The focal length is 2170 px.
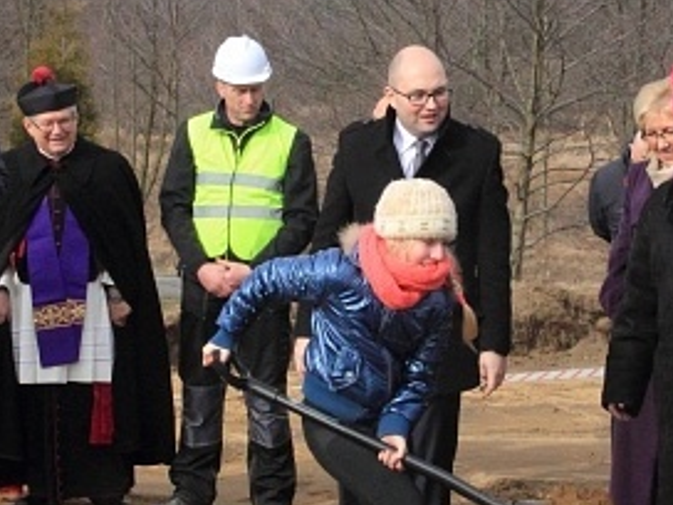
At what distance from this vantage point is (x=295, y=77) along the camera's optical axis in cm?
2677

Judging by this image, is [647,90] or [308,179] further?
[308,179]

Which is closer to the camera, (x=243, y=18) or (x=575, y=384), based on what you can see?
(x=575, y=384)

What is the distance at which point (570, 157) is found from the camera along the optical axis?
35.5 metres

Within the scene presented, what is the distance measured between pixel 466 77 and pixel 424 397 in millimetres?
18254

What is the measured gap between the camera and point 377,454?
7236 mm

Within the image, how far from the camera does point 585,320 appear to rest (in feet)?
65.9

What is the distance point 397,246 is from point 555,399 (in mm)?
9418

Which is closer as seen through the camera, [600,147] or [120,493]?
[120,493]

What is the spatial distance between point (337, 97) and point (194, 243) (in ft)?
54.0

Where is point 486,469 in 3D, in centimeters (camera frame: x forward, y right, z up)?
(1213, 84, -122)

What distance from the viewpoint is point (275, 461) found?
1014cm

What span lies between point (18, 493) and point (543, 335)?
9.85 m

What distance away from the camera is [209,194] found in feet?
32.6

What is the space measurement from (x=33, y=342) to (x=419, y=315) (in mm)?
3426

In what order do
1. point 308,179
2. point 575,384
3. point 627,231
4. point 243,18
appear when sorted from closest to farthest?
point 627,231, point 308,179, point 575,384, point 243,18

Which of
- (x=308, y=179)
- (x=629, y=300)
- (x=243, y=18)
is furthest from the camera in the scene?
(x=243, y=18)

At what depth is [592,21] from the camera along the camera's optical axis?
24.6m

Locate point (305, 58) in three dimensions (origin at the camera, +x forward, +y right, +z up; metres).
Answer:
(26.37, -0.37, 2.35)

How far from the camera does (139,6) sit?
33.2m

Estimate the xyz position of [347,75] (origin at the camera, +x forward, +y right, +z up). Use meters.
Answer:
(25.71, 0.13, 2.09)

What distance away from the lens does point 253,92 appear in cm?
992

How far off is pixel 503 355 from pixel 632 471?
760mm
